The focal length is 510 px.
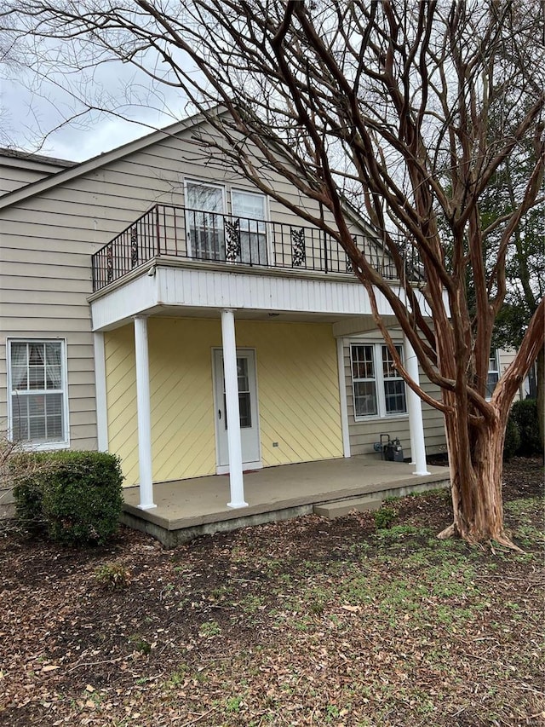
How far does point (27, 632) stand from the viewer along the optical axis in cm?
390

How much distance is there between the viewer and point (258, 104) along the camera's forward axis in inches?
227

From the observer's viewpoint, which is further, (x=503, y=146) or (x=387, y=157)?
(x=387, y=157)

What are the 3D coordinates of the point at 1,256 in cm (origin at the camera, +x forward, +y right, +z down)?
(718, -381, -151)

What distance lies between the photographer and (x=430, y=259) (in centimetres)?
519

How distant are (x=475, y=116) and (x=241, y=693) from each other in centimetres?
592

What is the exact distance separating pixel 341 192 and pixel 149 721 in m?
5.70

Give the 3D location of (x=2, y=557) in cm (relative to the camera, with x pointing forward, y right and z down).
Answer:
(564, -298, 214)

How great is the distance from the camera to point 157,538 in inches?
230

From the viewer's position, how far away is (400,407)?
37.1ft

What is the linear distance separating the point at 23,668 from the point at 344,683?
212 centimetres

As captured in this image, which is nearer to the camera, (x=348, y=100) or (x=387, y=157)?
(x=348, y=100)

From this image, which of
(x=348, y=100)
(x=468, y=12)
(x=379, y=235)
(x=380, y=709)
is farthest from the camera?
(x=379, y=235)

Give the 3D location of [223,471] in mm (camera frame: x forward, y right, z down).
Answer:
(8688, -832, 1837)

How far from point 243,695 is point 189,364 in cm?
599

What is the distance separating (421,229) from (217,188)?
17.0ft

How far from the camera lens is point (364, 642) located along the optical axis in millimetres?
3461

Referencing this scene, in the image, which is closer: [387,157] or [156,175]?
[387,157]

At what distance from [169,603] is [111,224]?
5966mm

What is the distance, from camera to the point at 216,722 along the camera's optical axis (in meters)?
2.73

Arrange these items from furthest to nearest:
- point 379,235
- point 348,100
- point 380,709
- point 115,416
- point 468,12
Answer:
point 115,416 → point 379,235 → point 468,12 → point 348,100 → point 380,709

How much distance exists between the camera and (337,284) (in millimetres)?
7852

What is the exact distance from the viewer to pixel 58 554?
5.58 meters
